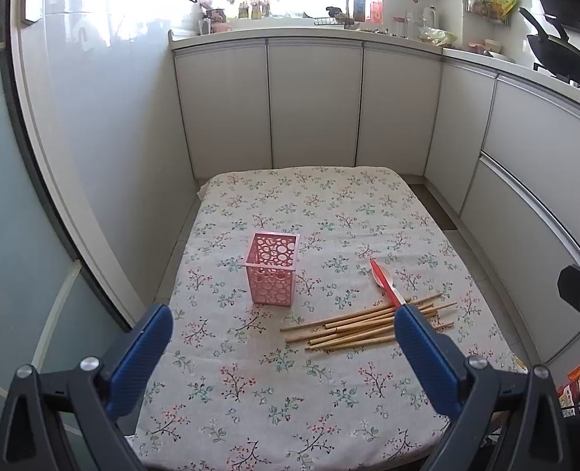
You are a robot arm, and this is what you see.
Which is farther out, the spot at pixel (474,305) or the spot at pixel (328,93)?
the spot at pixel (328,93)
State how much farther from the camera the spot at pixel (381,102) is than the spot at pixel (258,420). Give it in inches.
29.7 inches
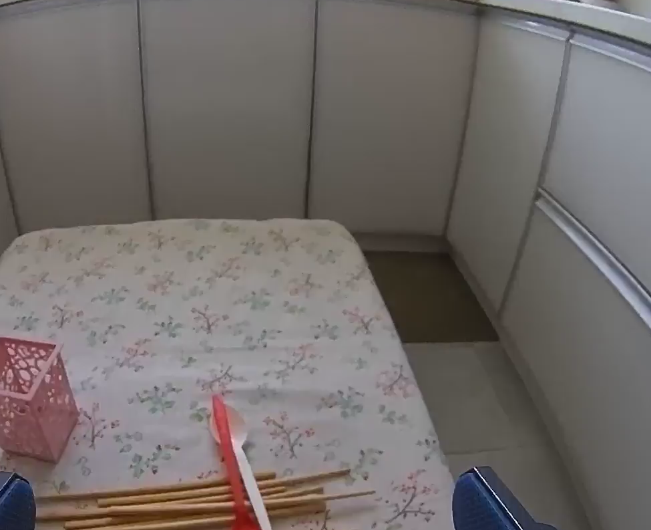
Which is farther out, the spot at pixel (398,355) or the spot at pixel (129,470)?
the spot at pixel (398,355)
